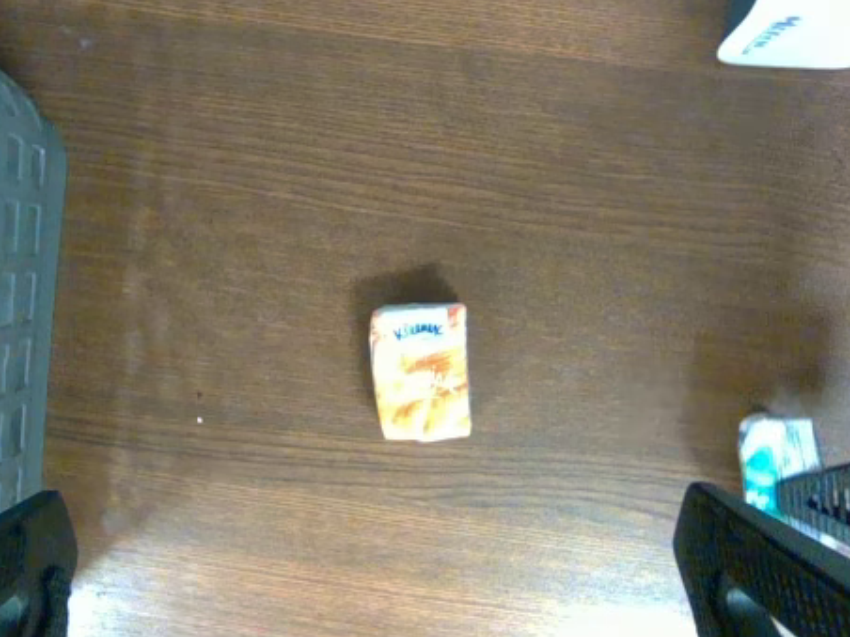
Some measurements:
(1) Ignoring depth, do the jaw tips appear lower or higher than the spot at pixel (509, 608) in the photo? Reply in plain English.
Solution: In the photo, the jaw tips appear higher than the spot at pixel (509, 608).
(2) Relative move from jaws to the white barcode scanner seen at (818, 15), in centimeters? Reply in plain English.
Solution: 22.0 cm to the right, 7.0 cm up and 26.5 cm forward in the gripper frame.
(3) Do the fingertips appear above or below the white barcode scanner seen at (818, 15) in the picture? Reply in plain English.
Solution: The fingertips appear below the white barcode scanner seen at (818, 15) in the picture.
